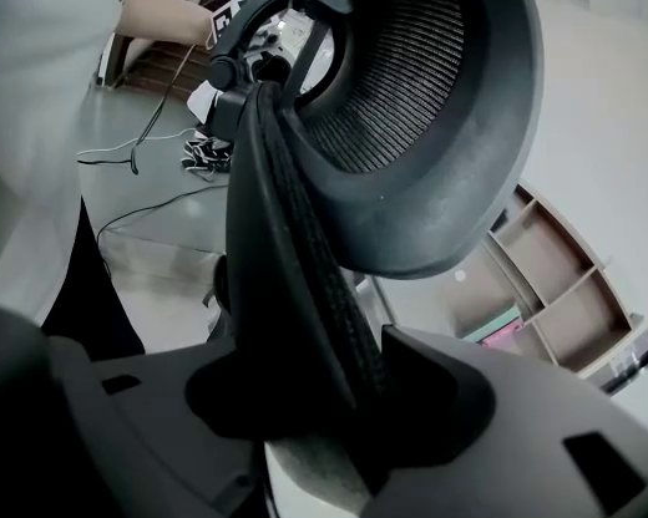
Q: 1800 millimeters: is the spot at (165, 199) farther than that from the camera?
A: no
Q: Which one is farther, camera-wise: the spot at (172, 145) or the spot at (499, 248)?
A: spot at (172, 145)
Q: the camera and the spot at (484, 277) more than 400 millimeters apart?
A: yes
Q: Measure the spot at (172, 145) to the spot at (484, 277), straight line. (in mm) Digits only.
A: 2056
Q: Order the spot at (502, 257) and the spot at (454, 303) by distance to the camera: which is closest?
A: spot at (502, 257)
